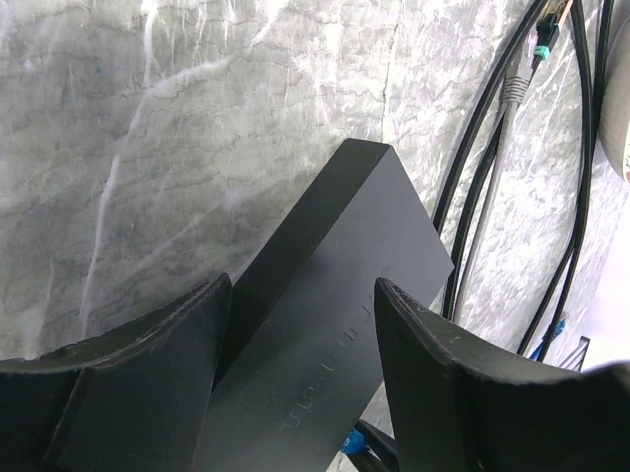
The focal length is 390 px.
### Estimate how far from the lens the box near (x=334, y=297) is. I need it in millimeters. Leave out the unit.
157

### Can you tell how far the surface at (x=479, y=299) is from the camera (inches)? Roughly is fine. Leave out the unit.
13

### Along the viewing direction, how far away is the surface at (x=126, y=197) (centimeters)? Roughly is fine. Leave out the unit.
12

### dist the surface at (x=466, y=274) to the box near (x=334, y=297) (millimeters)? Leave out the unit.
157

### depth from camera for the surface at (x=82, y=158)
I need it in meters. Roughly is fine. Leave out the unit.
0.11

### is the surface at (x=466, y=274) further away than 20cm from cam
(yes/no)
Yes

